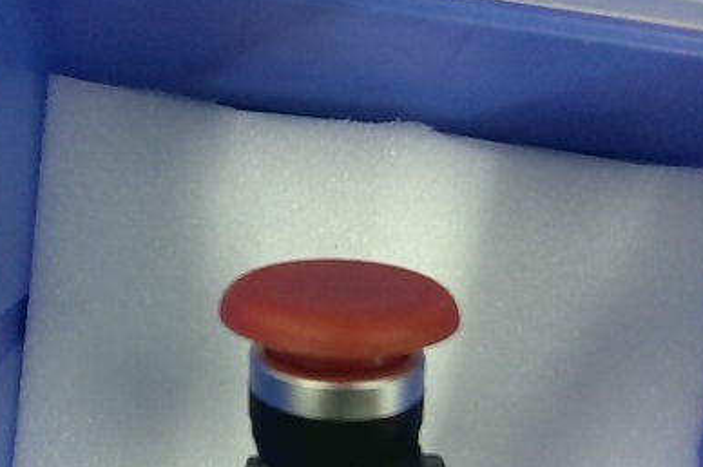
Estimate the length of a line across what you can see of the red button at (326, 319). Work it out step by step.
Physical size ~ 4.1 cm
Edge pixels: (221, 319), (459, 319)
Size in the image = 459 - 221 = 238 px
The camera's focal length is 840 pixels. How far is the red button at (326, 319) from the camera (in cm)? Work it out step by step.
Distance from the camera = focal length * physical size / size in the image = 840 * 4.1 / 238 = 14.5 cm
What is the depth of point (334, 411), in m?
0.139
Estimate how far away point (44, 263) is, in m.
0.201
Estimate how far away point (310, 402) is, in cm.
13.9
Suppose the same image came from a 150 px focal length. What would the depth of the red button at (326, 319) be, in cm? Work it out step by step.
Distance from the camera = focal length * physical size / size in the image = 150 * 4.1 / 238 = 2.6 cm
